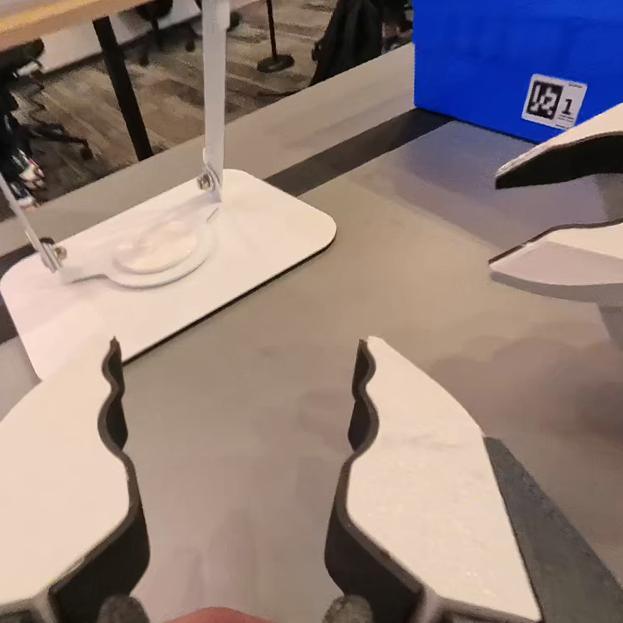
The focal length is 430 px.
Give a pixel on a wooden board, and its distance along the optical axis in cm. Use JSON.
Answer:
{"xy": [61, 7], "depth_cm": 18.6}

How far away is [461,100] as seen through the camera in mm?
426

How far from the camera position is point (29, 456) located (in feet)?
0.233

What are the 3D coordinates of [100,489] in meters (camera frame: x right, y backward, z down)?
(-0.037, -0.067, 0.031)

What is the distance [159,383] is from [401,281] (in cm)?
15.8

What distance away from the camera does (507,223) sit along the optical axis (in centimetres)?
31.8

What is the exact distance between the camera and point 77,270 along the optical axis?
30.5cm

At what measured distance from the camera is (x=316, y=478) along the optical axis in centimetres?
18.6

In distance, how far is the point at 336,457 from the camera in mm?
194

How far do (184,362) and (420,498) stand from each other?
191 mm

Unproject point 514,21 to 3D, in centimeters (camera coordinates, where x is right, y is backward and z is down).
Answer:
(13.1, -36.1, -19.2)

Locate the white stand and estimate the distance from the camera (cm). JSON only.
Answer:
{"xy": [170, 271], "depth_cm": 29.3}

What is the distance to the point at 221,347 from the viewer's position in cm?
24.9

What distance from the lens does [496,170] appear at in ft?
1.214
